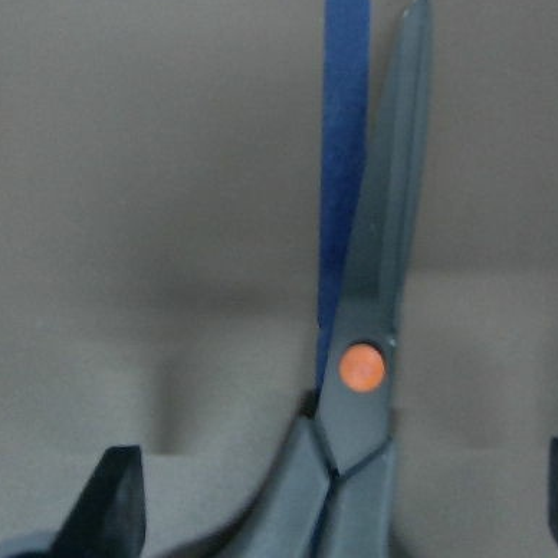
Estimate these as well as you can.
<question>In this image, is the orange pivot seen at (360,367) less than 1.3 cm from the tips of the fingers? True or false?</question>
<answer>false</answer>
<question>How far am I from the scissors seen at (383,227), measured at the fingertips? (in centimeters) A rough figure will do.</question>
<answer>~6 cm</answer>
